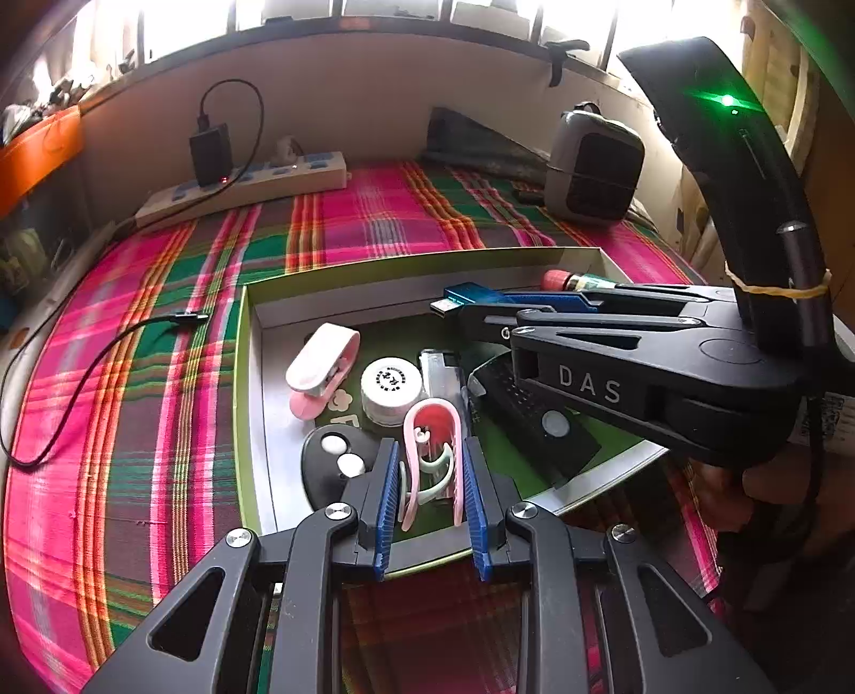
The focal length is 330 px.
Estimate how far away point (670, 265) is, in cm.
31.5
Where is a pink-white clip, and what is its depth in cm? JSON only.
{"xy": [325, 360], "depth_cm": 13.8}
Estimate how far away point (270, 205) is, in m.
0.282
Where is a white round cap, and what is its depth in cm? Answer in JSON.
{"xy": [393, 388], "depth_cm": 13.9}
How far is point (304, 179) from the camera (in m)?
0.288
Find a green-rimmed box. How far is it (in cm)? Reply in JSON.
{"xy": [384, 297], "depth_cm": 18.5}
